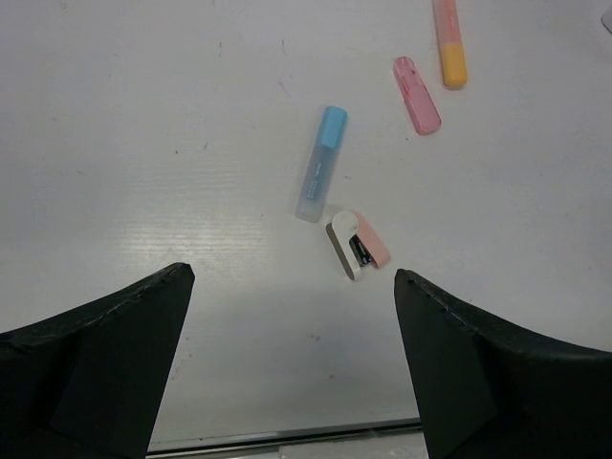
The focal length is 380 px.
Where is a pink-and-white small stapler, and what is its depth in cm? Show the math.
Location: (358, 246)
Opposite edges: (340, 212), (368, 264)
Apparent size = sqrt((368 - 340)**2 + (264 - 212)**2) = 59 px
True size ~ 5.4 cm
Distance = focal length * true size / apparent size = 380 * 5.4 / 59 = 34.8 cm
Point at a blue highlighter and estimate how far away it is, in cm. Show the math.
Location: (316, 186)
Opposite edges: (306, 220), (337, 107)
Apparent size = sqrt((337 - 306)**2 + (220 - 107)**2) = 117 px
True size ~ 11.5 cm
Distance = focal length * true size / apparent size = 380 * 11.5 / 117 = 37.4 cm
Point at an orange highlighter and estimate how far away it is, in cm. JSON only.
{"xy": [447, 24], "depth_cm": 39.8}
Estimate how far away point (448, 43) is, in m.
0.395
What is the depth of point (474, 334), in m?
0.080
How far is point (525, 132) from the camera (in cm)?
41.2
